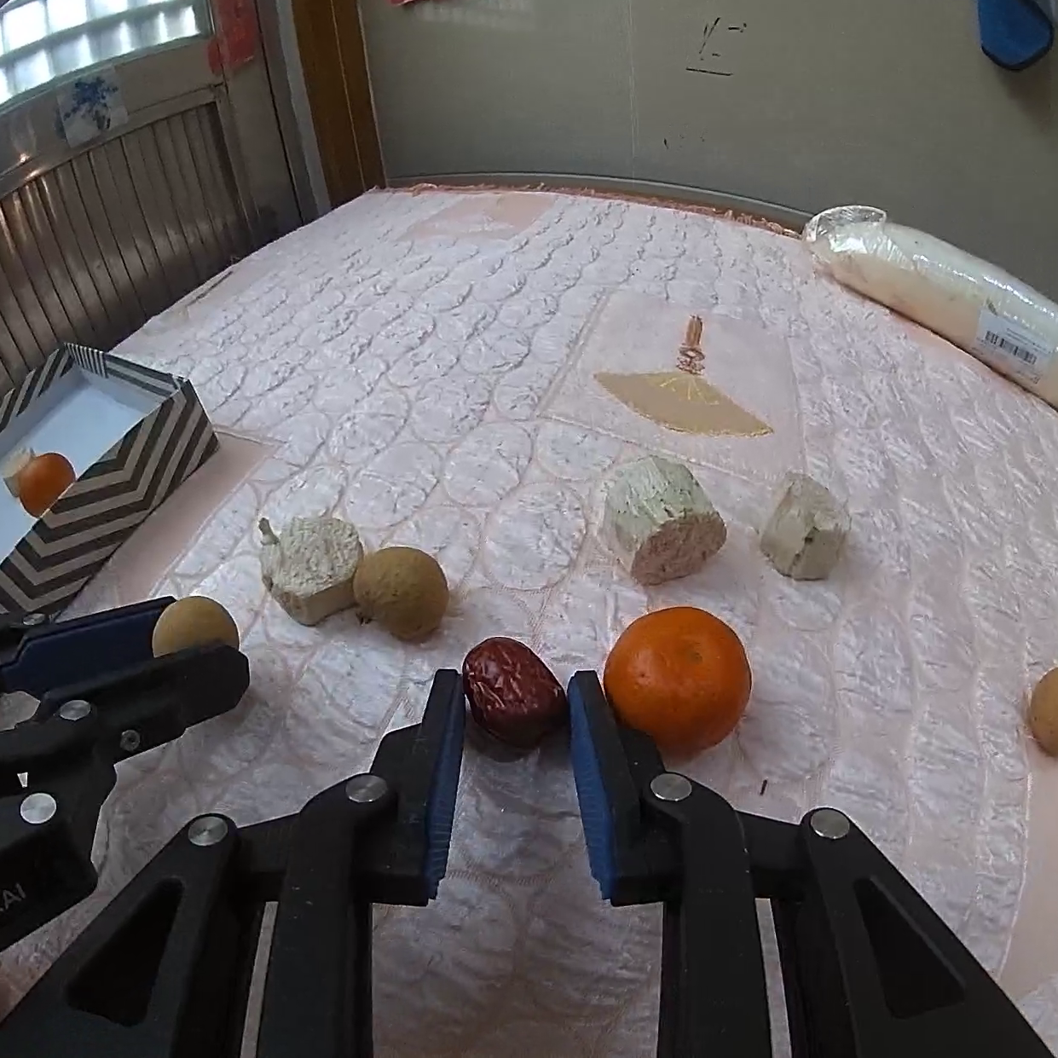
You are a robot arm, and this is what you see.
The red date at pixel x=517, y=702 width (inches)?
0.8 in.
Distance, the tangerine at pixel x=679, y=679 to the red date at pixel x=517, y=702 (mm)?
35 mm.
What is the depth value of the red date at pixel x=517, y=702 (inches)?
4.4 in.
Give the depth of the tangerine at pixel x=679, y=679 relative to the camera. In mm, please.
103 mm.
